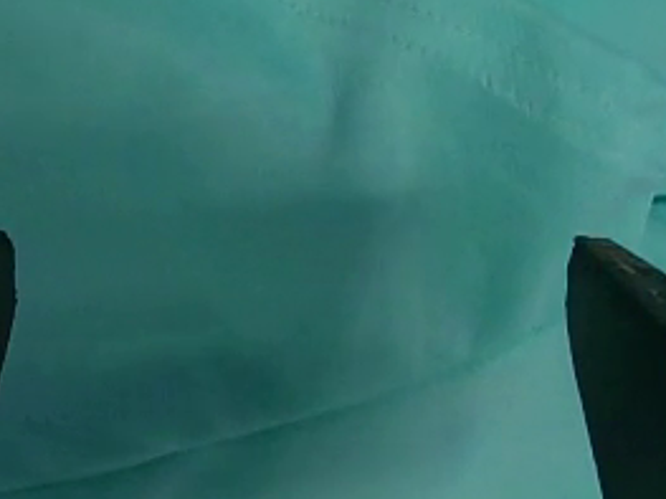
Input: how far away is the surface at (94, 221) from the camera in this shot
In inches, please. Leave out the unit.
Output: 7.7
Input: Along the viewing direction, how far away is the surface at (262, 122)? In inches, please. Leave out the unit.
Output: 7.9
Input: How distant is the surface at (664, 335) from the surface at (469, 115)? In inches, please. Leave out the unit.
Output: 4.6
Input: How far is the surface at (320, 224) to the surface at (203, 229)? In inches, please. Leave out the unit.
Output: 1.0
